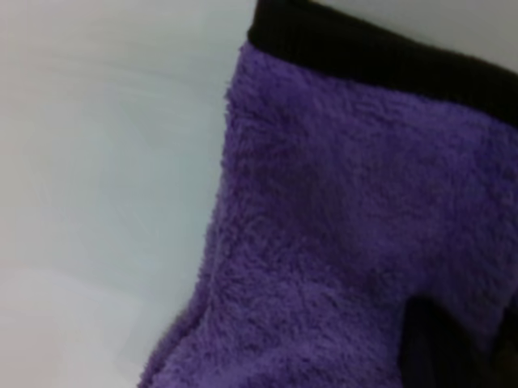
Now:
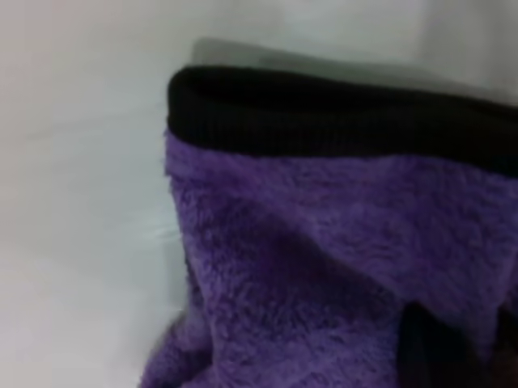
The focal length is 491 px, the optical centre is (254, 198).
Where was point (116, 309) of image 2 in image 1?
out of view
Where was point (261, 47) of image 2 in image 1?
out of view
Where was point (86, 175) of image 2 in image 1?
out of view
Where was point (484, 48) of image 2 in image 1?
out of view
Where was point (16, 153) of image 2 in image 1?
out of view
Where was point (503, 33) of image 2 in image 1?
out of view
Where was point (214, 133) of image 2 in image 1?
moved
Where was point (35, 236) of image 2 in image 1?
out of view
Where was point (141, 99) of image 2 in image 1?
out of view
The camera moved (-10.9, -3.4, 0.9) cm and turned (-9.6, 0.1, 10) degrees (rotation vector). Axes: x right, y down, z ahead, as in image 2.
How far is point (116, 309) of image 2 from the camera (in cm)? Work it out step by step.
In image 1: out of view, so can't triangulate
Estimated depth ≈ 12.7 cm
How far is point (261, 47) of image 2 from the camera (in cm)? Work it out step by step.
In image 1: out of view, so can't triangulate
Estimated depth ≈ 9.6 cm
